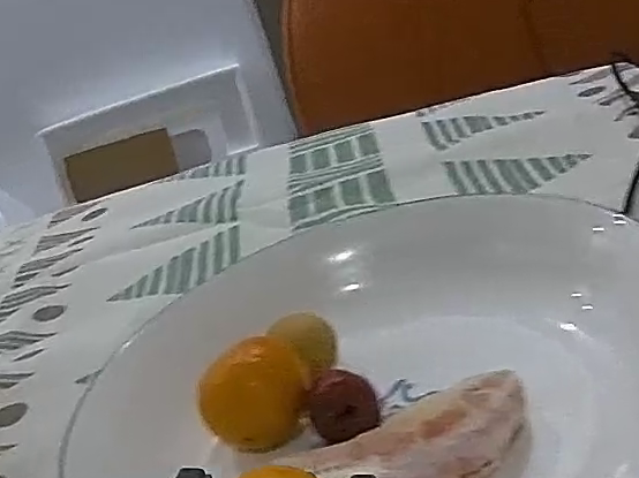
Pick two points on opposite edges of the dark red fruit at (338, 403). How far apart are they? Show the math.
True span ≈ 2.2 cm
Edge pixels: (308, 417), (372, 389)
Span in the image = √((372 - 308)² + (417 - 389)²) = 70 px
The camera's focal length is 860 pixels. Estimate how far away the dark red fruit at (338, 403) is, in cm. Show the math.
Distance from the camera = focal length × true span / span in the image = 860 × 2.2 / 70 = 27.0 cm
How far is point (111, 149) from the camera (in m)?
1.773
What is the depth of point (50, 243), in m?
0.548
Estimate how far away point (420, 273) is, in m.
0.321
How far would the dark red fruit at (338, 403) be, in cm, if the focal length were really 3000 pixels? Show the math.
Distance from the camera = focal length × true span / span in the image = 3000 × 2.2 / 70 = 94.3 cm
